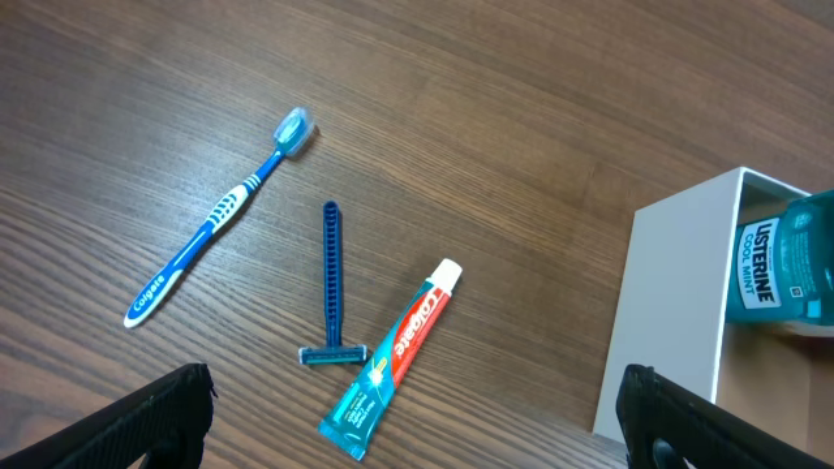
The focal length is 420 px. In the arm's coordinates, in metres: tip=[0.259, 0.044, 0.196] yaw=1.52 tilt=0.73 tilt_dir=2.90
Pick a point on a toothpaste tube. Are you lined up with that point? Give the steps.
Toothpaste tube: at (352, 421)
Going straight down, the gripper lands at: (367, 360)
Gap right in the picture ~ -0.008 m
Gap up in the picture ~ -0.038 m
Picture right, in the arm's axes = (cos(yaw), sin(yaw)) = (cos(1.52), sin(1.52)) = (0.051, 0.999)
Picture up, in the arm's axes = (-sin(yaw), cos(yaw)) = (-0.999, 0.051)
Move = gap right * picture right + gap up * picture up = -0.008 * (0.051, 0.999) + (-0.038) * (-0.999, 0.051) = (0.038, -0.010) m
Target = tip + move = (0.259, 0.044) + (0.038, -0.010) = (0.297, 0.034) m
Length of the move = sqrt(0.038**2 + (-0.010)**2) = 0.039 m
Lined up (within 0.02 m)? 0.039 >= 0.02, so no
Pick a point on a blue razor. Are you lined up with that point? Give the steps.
Blue razor: at (336, 353)
Going straight down, the gripper lands at: (367, 360)
Gap right in the picture ~ -0.020 m
Gap up in the picture ~ 0.005 m
Picture right, in the arm's axes = (cos(yaw), sin(yaw)) = (cos(1.52), sin(1.52)) = (0.051, 0.999)
Picture up, in the arm's axes = (-sin(yaw), cos(yaw)) = (-0.999, 0.051)
Move = gap right * picture right + gap up * picture up = -0.020 * (0.051, 0.999) + 0.005 * (-0.999, 0.051) = (-0.006, -0.020) m
Target = tip + move = (0.259, 0.044) + (-0.006, -0.020) = (0.253, 0.024) m
Length of the move = sqrt((-0.006)**2 + (-0.020)**2) = 0.021 m
Lined up (within 0.02 m)? 0.021 >= 0.02, so no
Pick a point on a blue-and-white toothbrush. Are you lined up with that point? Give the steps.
Blue-and-white toothbrush: at (296, 128)
Going straight down, the gripper lands at: (367, 360)
Gap right in the picture ~ -0.057 m
Gap up in the picture ~ 0.161 m
Picture right, in the arm's axes = (cos(yaw), sin(yaw)) = (cos(1.52), sin(1.52)) = (0.051, 0.999)
Picture up, in the arm's axes = (-sin(yaw), cos(yaw)) = (-0.999, 0.051)
Move = gap right * picture right + gap up * picture up = -0.057 * (0.051, 0.999) + 0.161 * (-0.999, 0.051) = (-0.164, -0.049) m
Target = tip + move = (0.259, 0.044) + (-0.164, -0.049) = (0.095, -0.005) m
Length of the move = sqrt((-0.164)**2 + (-0.049)**2) = 0.171 m
Lined up (within 0.02 m)? 0.171 >= 0.02, so no
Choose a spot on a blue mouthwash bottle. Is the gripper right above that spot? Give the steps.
Blue mouthwash bottle: at (783, 259)
Going straight down, the gripper lands at: (367, 360)
Gap right in the picture ~ 0.236 m
Gap up in the picture ~ 0.059 m
Picture right, in the arm's axes = (cos(yaw), sin(yaw)) = (cos(1.52), sin(1.52)) = (0.051, 0.999)
Picture up, in the arm's axes = (-sin(yaw), cos(yaw)) = (-0.999, 0.051)
Move = gap right * picture right + gap up * picture up = 0.236 * (0.051, 0.999) + 0.059 * (-0.999, 0.051) = (-0.047, 0.239) m
Target = tip + move = (0.259, 0.044) + (-0.047, 0.239) = (0.212, 0.283) m
Length of the move = sqrt((-0.047)**2 + 0.239**2) = 0.244 m
Lined up (within 0.02 m)? 0.244 >= 0.02, so no
